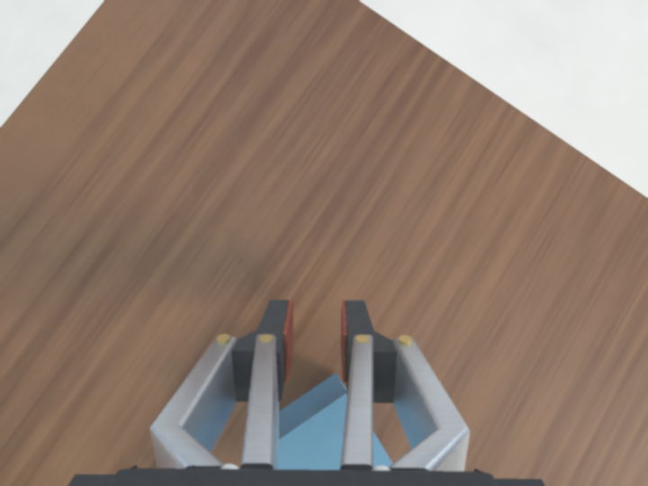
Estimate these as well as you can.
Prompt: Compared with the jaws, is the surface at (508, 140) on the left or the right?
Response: right

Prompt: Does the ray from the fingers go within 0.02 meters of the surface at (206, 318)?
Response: no

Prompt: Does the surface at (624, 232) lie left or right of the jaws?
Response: right

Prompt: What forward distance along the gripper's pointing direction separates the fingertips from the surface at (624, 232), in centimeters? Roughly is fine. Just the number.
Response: 6

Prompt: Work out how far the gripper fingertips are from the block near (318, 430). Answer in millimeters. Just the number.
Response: 44

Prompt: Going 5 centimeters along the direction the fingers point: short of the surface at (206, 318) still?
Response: no

